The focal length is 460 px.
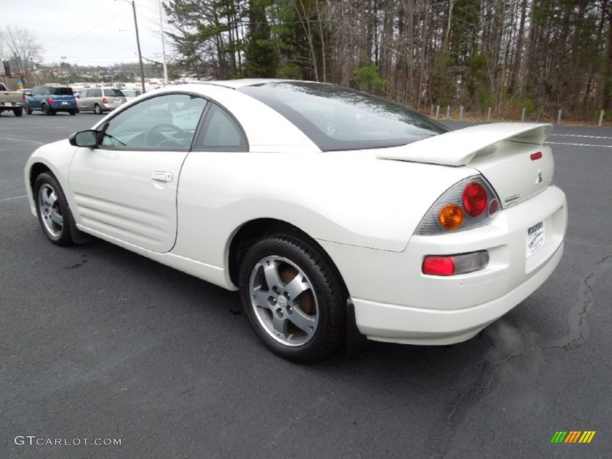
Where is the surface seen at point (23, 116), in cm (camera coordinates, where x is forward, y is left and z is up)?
(2677, 1658, 663)

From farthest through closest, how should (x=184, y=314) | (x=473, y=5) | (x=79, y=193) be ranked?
(x=473, y=5) → (x=79, y=193) → (x=184, y=314)

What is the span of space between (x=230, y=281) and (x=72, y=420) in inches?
40.6

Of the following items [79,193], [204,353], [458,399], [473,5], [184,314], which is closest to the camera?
[458,399]

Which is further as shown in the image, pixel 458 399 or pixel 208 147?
pixel 208 147

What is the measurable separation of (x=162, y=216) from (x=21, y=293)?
134 centimetres

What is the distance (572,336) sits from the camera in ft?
8.71

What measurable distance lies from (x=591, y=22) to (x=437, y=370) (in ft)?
79.9

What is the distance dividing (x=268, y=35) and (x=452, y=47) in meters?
13.6

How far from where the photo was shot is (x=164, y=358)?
8.23ft

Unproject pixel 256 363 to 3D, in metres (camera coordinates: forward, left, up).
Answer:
(2.46, 0.26, -0.72)

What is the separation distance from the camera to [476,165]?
6.63 ft

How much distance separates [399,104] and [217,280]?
1884 mm

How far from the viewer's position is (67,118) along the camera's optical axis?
24703 millimetres

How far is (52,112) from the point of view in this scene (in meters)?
26.9

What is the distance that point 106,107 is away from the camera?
27766mm

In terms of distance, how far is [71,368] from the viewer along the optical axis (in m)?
2.40

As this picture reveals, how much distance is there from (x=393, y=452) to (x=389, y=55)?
31460 mm

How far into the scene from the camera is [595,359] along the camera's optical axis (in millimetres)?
2426

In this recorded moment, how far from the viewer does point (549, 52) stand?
917 inches

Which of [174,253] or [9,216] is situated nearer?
[174,253]

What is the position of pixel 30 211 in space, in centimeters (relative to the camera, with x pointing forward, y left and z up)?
(558, 336, 22)

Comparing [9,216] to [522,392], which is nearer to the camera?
[522,392]
